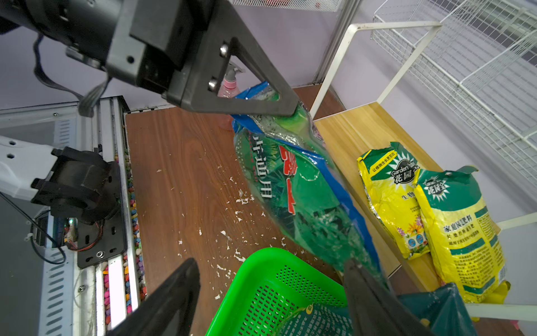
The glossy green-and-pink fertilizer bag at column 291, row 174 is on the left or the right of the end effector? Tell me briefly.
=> Right, as far as I can tell.
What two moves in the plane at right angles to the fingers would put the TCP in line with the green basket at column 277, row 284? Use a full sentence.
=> Move the gripper 1.2 cm to the right and 28.2 cm down.
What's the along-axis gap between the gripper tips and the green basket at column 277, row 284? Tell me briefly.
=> 17.4 cm forward.
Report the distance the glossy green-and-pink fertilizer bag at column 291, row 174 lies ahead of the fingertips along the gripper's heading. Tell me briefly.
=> 6.4 cm or so.
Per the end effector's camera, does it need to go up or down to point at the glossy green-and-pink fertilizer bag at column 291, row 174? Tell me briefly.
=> I'd say up.
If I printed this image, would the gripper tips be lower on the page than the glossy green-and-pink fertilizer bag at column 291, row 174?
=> Yes.
